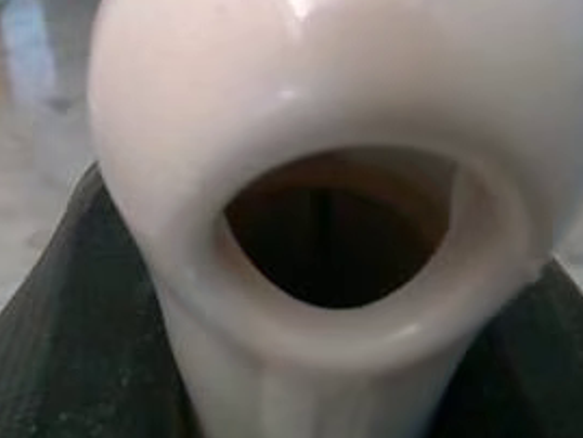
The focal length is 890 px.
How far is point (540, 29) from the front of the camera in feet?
0.192

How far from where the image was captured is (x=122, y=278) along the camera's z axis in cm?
6.9

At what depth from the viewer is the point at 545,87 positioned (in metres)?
0.059

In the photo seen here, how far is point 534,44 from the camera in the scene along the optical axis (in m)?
0.058

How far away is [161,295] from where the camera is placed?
2.35 inches

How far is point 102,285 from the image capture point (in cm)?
6.9
